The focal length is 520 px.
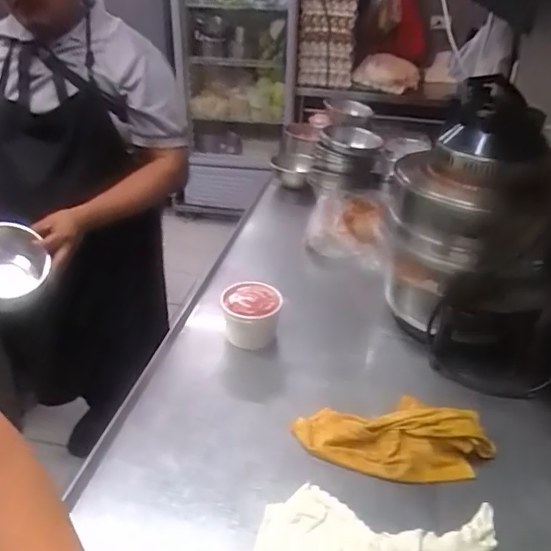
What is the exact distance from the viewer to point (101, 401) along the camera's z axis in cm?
157.0

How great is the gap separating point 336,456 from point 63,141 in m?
0.903

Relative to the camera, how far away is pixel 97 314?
1.456 metres

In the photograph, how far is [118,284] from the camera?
139.9 centimetres

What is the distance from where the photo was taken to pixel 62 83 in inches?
44.46

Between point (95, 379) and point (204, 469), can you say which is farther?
point (95, 379)

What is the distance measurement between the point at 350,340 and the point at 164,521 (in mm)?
535

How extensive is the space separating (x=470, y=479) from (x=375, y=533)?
0.561 ft

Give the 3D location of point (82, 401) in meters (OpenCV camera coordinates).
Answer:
(-0.572, 0.374, 1.555)

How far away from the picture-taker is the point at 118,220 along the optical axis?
130.1cm

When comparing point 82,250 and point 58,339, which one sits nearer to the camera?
point 82,250

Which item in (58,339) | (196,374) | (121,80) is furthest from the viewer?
(58,339)

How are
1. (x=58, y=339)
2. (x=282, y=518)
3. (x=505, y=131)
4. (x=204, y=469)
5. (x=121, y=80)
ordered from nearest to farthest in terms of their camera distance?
(x=282, y=518) < (x=204, y=469) < (x=505, y=131) < (x=121, y=80) < (x=58, y=339)

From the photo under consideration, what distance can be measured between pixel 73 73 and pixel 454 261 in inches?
35.32

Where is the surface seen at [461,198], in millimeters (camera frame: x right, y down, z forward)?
(294, -122, 829)

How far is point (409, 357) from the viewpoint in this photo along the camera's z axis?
0.950m

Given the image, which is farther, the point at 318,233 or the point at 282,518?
the point at 318,233

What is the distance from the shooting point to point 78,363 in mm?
1512

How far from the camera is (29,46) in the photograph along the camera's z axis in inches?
44.45

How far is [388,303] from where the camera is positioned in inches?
39.87

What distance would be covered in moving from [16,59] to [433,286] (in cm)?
99.4

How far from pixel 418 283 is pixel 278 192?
78.3 cm

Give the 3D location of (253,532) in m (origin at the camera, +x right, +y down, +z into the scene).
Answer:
(-0.027, 0.310, 0.632)
